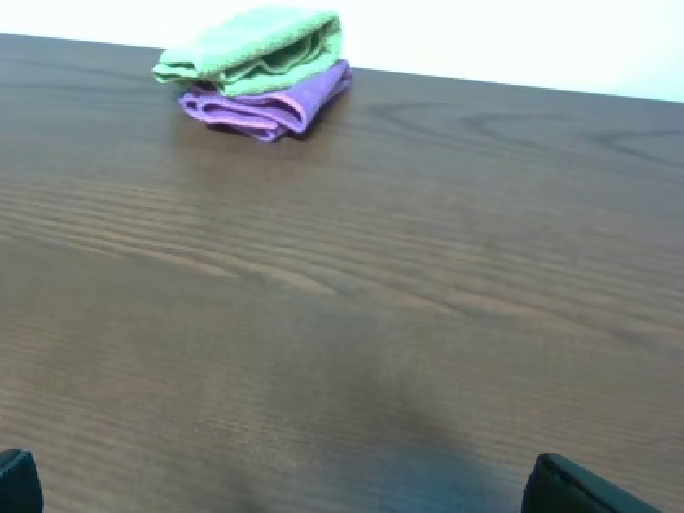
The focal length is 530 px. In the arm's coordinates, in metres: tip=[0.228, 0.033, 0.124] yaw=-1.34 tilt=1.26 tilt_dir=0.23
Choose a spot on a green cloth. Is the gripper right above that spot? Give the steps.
Green cloth: pixel (276, 46)
Spot straight below the gripper: below the picture
Gap right in the picture ≈ -0.001 m
Gap up in the picture ≈ 0.414 m
Picture right, in the arm's axes = (cos(yaw), sin(yaw)) = (cos(-1.34), sin(-1.34)) = (0.229, -0.973)
Picture up, in the arm's axes = (-sin(yaw), cos(yaw)) = (0.973, 0.229)
Move = gap right × picture right + gap up × picture up = -0.001 × (0.229, -0.973) + 0.414 × (0.973, 0.229) = (0.403, 0.096) m
Target = tip + move = (0.228, 0.033) + (0.403, 0.096) = (0.631, 0.129) m
Length of the move = √(0.403² + 0.096²) = 0.414 m
Lined up (within 0.02 m)? 0.414 ≥ 0.02, so no
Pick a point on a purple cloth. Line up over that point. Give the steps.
Purple cloth: pixel (264, 114)
Spot straight below the gripper: below the picture
Gap right in the picture ≈ -0.010 m
Gap up in the picture ≈ 0.374 m
Picture right, in the arm's axes = (cos(yaw), sin(yaw)) = (cos(-1.34), sin(-1.34)) = (0.229, -0.973)
Picture up, in the arm's axes = (-sin(yaw), cos(yaw)) = (0.973, 0.229)
Move = gap right × picture right + gap up × picture up = -0.010 × (0.229, -0.973) + 0.374 × (0.973, 0.229) = (0.362, 0.095) m
Target = tip + move = (0.228, 0.033) + (0.362, 0.095) = (0.590, 0.128) m
Length of the move = √(0.362² + 0.095²) = 0.374 m
Lined up already (within 0.02 m)? 0.374 ≥ 0.02, so no
